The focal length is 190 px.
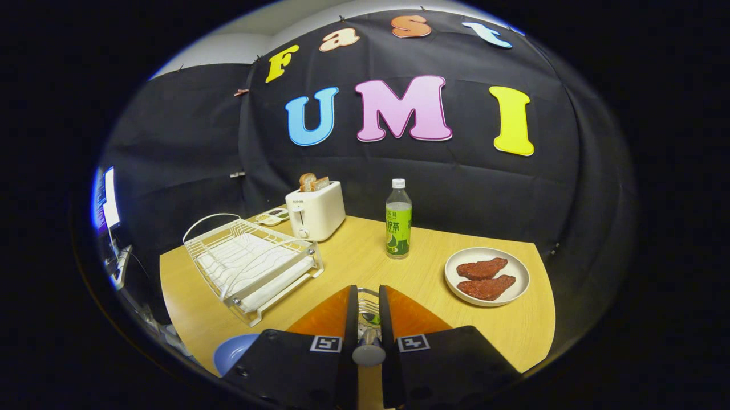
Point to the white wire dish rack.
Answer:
(251, 262)

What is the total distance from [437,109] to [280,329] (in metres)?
0.822

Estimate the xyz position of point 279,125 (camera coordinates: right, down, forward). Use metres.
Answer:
(-0.496, -0.545, 0.821)

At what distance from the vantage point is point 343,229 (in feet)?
2.236

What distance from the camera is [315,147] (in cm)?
78.6

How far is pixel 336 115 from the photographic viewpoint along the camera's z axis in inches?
26.90

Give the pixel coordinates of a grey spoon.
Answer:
[368,348]

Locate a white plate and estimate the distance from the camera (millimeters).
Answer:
(512, 271), 330 millimeters

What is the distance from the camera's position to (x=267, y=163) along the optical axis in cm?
96.2

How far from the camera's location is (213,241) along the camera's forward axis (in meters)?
0.508

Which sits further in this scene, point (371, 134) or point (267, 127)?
point (267, 127)

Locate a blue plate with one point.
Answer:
(232,350)

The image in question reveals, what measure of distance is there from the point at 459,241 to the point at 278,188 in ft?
3.219

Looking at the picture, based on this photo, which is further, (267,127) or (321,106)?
(267,127)

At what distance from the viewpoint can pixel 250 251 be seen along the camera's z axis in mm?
477

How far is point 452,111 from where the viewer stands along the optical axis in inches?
20.27

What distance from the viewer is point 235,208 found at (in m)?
1.027

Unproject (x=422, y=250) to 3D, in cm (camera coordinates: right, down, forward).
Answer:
(14.6, 12.3, 50.2)

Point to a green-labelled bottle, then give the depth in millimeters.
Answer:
(398, 219), 421 millimeters

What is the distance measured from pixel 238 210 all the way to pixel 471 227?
135.9 centimetres

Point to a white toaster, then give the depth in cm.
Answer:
(315, 212), 51.9 cm

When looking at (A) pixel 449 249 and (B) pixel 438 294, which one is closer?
(B) pixel 438 294

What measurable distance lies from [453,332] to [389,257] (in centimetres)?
42.3
